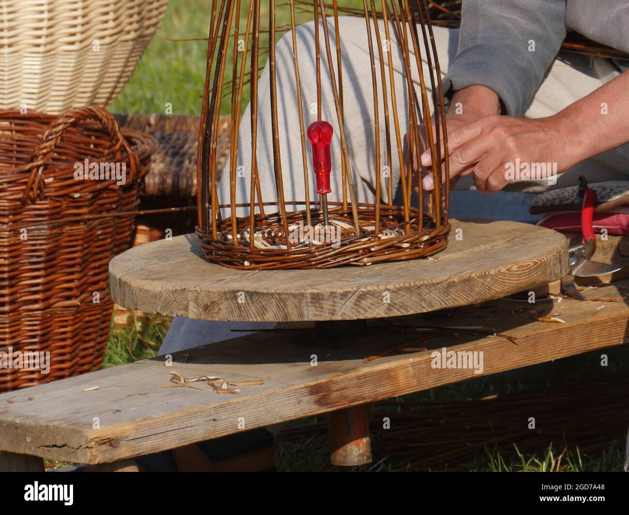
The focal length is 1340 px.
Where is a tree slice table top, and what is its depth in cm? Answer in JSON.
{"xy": [339, 288], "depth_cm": 142.8}
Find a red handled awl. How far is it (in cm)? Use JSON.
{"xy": [321, 160], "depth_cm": 152.8}
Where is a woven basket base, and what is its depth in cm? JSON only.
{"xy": [323, 240], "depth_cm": 158.3}
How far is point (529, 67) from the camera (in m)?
1.93
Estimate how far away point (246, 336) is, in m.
1.70
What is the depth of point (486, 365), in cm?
159.9
